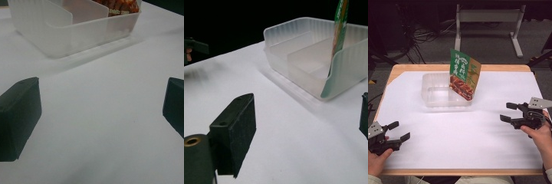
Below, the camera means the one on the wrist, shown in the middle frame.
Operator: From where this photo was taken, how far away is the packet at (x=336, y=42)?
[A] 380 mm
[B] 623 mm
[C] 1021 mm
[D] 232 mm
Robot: D
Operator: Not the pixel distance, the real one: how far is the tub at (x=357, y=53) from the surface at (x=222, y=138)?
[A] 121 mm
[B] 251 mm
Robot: B
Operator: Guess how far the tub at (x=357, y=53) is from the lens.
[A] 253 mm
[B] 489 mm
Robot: A
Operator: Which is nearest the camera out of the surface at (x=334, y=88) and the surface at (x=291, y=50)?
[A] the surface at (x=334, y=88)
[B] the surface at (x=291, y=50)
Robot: A
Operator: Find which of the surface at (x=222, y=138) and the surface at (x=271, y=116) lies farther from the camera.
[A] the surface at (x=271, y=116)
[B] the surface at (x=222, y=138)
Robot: A
